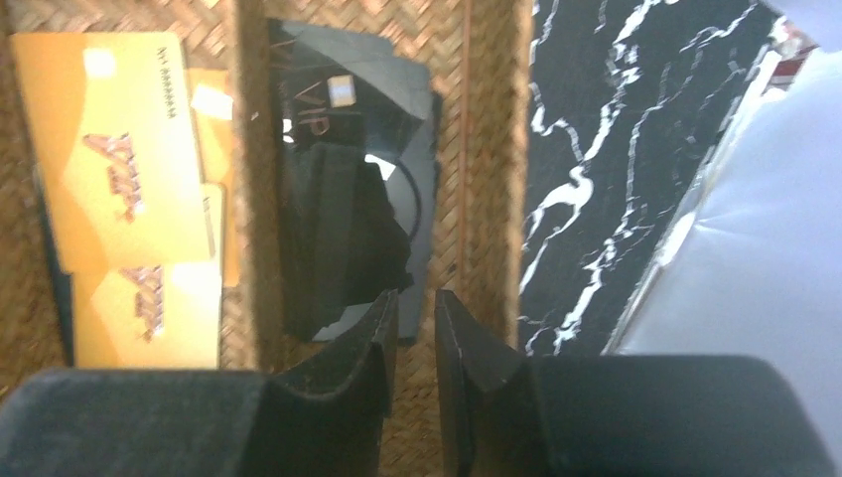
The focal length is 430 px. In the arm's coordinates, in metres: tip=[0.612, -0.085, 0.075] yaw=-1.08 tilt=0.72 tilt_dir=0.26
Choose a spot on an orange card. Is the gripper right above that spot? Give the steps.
Orange card: pixel (103, 84)
Going straight down, the gripper lands at: (395, 268)
Gap right in the image: about -0.107 m
Gap up in the image: about 0.074 m
Image right, in the arm's axes = (cos(yaw), sin(yaw)) = (cos(-1.08), sin(-1.08)) = (0.471, -0.882)
Image up, in the arm's axes = (-sin(yaw), cos(yaw)) = (0.882, 0.471)
Move = gap right * image right + gap up * image up = -0.107 * (0.471, -0.882) + 0.074 * (0.882, 0.471) = (0.015, 0.129) m
Target = tip + move = (0.612, -0.085) + (0.015, 0.129) = (0.627, 0.044) m
Length of the move = sqrt(0.015^2 + 0.129^2) = 0.130 m
Lined up (within 0.02 m)? 0.130 >= 0.02, so no
